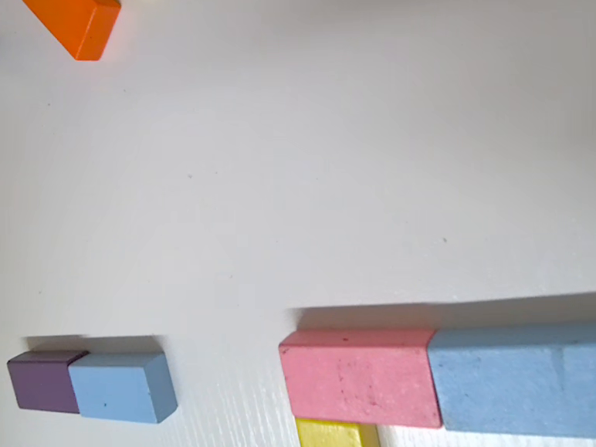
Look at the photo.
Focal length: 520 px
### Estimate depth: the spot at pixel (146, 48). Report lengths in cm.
Approximately 22.3 cm.

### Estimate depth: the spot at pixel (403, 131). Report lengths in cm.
Approximately 18.2 cm.

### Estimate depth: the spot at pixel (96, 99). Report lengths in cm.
Approximately 24.2 cm.

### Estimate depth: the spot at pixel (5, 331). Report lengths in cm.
Approximately 31.3 cm.

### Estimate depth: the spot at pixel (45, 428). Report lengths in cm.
Approximately 31.3 cm.

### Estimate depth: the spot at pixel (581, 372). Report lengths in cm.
Approximately 15.6 cm.

